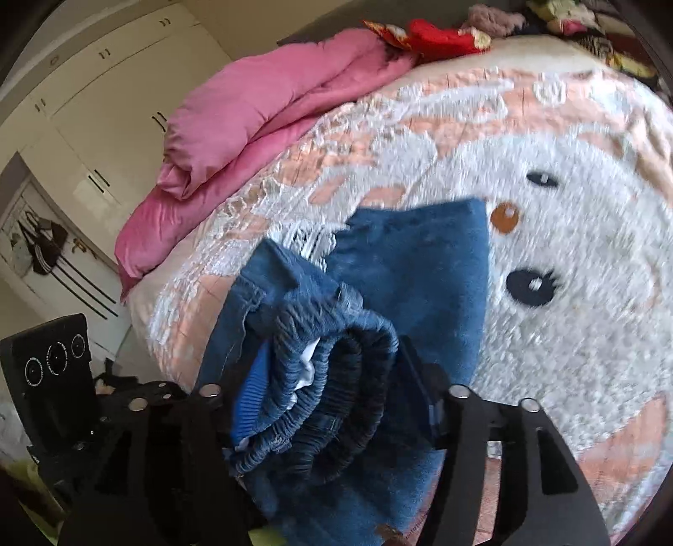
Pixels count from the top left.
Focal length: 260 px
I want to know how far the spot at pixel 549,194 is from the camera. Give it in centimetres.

About 14.3 centimetres from the camera.

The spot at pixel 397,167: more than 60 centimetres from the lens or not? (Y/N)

N

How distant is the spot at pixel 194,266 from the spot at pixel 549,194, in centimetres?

Estimated: 49.5 centimetres.

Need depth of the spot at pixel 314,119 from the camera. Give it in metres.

Somewhere near 0.639 metres.

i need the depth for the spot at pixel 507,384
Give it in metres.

About 0.098 metres.

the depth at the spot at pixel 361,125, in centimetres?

Around 40.9 centimetres.

